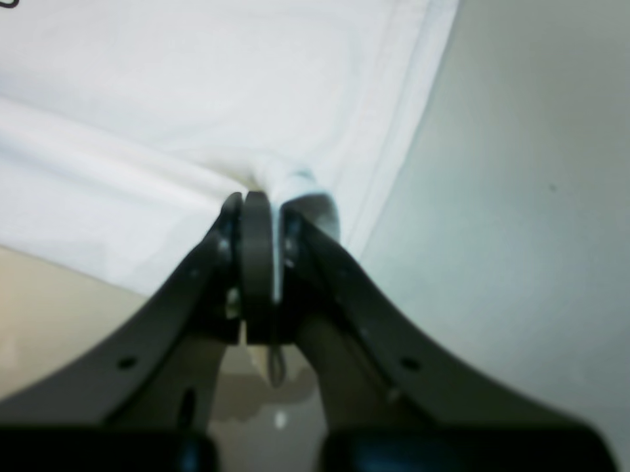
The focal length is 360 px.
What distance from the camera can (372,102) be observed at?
0.600ft

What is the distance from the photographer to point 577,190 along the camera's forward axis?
0.592 ft

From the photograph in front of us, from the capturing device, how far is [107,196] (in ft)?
0.501

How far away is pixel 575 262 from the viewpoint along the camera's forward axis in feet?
0.577

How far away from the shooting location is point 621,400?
16.7cm

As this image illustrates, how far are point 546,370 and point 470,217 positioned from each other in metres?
0.076

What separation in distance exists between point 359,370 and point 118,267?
13.1 centimetres

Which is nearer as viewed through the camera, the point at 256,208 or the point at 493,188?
the point at 256,208

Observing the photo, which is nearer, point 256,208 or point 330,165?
point 256,208

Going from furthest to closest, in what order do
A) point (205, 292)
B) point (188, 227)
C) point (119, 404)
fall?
point (188, 227), point (205, 292), point (119, 404)

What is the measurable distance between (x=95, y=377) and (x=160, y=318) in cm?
1.7

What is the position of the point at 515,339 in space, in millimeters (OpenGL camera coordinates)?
(92, -48, -171)

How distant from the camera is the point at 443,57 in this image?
187mm

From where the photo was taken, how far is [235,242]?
3.88 inches

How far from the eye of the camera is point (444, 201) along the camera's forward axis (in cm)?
18.0

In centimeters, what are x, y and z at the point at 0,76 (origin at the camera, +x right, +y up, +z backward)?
(-16.1, 8.2, -17.2)

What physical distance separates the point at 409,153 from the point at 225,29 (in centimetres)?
11.5

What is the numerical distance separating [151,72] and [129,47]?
0.020 metres

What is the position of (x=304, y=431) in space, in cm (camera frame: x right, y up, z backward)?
(-0.5, -8.8, -16.2)

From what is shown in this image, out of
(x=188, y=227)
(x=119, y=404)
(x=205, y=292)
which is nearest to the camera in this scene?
(x=119, y=404)

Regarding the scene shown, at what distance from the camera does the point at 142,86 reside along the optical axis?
6.85 inches

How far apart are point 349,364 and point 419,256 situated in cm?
11.6
